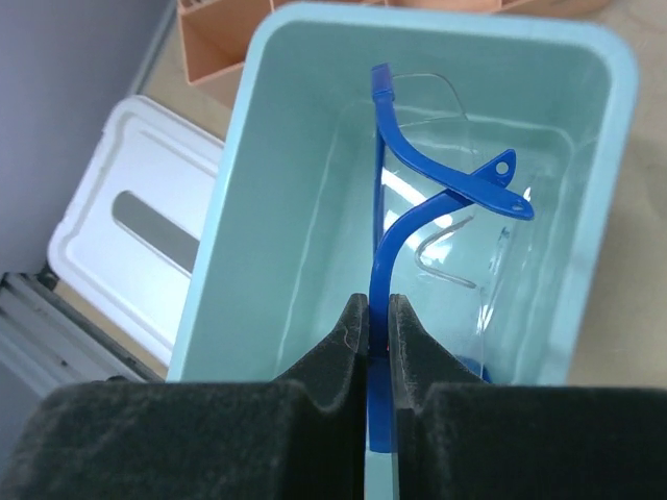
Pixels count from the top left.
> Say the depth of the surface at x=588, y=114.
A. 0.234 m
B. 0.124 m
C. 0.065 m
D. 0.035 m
A
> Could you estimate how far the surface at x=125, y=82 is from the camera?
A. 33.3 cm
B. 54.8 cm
B
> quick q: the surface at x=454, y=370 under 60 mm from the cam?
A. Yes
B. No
B
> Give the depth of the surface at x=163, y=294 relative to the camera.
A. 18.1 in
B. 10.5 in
A
